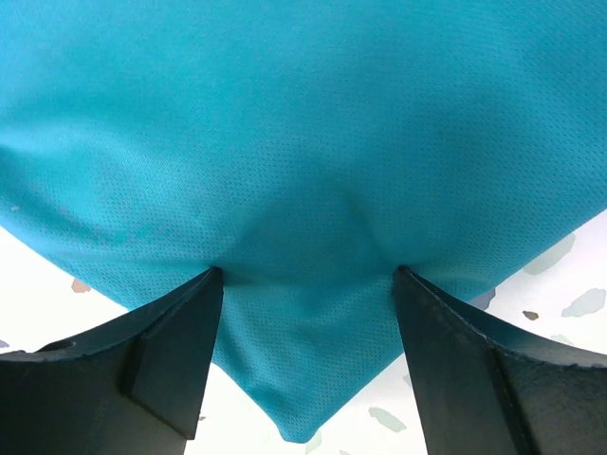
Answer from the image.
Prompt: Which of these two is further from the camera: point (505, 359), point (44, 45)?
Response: Point (44, 45).

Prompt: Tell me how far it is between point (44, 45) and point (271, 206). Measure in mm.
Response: 106 mm.

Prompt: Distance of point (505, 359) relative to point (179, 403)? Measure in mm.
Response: 83 mm.

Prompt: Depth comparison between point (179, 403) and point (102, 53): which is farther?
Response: Point (102, 53).

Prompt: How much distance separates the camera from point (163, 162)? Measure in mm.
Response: 141 mm.

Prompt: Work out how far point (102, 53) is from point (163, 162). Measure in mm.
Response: 46 mm.

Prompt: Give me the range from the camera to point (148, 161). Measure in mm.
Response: 142 mm.

